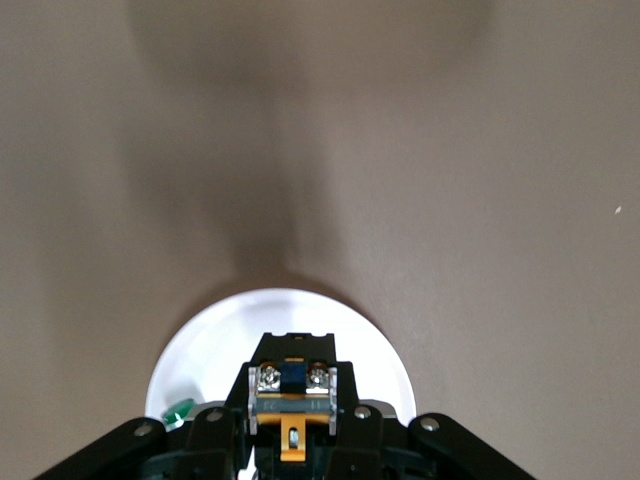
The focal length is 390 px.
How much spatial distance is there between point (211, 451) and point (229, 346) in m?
0.181

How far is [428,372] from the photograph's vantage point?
0.278 m

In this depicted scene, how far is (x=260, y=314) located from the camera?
0.268 metres

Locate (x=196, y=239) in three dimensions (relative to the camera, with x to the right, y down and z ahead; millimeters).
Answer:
(-89, -1, 272)

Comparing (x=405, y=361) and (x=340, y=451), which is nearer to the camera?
(x=340, y=451)

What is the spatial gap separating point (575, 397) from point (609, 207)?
14.0 cm

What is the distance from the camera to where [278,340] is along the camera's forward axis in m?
0.156

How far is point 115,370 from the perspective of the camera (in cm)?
27.6

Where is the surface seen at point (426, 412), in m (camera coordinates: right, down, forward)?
(0.076, 0.124, 0.279)

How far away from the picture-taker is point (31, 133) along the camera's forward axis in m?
0.268

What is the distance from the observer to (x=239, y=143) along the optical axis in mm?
269

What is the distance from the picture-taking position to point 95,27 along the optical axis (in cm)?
26.4

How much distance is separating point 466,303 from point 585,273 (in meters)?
0.089

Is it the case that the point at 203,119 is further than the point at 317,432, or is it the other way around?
the point at 203,119

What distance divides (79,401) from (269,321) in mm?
152

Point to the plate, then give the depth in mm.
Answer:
[210, 344], 269 mm

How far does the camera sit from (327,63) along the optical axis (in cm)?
26.7

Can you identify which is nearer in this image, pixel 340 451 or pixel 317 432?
pixel 340 451
